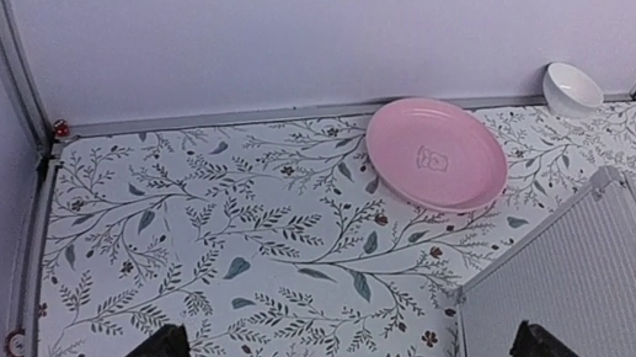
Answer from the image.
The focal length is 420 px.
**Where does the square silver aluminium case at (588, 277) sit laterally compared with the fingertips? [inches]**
6.2 inches right or so.

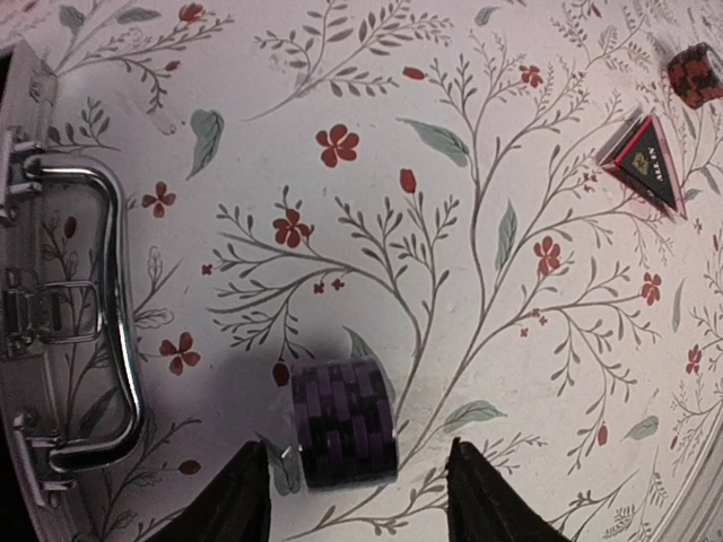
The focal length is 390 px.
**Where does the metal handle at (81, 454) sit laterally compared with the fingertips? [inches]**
3.4 inches left or so.

